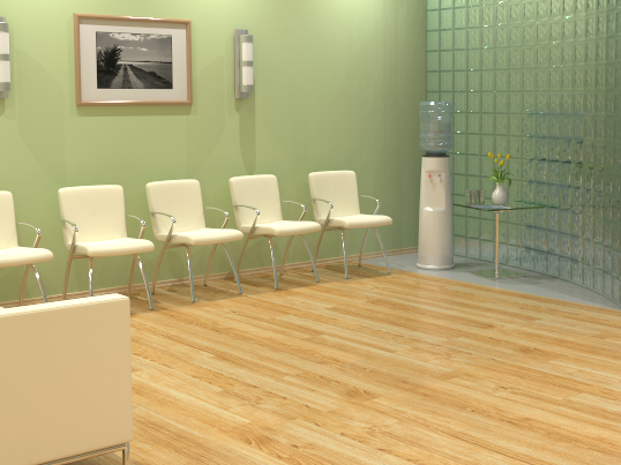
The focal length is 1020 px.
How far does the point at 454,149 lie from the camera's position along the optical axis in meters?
9.83

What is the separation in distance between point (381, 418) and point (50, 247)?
383cm

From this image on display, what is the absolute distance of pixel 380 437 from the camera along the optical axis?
15.4 feet

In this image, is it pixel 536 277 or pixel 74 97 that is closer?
pixel 74 97

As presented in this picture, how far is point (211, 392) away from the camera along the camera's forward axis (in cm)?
549

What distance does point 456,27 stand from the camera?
31.7 feet

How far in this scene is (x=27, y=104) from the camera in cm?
772

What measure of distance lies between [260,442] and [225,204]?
14.2ft

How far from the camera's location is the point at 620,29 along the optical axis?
23.9 ft

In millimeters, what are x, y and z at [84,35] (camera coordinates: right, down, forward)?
(-1708, -1505, 7921)

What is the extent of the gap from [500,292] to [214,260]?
2454mm

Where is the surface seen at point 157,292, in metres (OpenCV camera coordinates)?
(-1.20, 0.47, 8.31)

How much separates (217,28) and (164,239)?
6.14ft

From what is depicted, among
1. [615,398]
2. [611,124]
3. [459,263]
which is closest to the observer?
[615,398]

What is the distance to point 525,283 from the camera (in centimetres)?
843

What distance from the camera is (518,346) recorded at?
6313 millimetres

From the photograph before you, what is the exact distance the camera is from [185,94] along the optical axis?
8488 millimetres

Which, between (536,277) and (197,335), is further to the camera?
(536,277)

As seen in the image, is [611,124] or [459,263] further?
[459,263]

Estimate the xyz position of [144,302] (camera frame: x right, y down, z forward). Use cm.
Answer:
(-124, 53, 791)

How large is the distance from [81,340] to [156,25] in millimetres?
4627

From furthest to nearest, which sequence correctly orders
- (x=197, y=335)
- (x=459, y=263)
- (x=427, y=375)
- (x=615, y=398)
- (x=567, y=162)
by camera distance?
(x=459, y=263), (x=567, y=162), (x=197, y=335), (x=427, y=375), (x=615, y=398)

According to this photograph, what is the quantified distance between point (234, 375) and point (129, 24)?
350cm
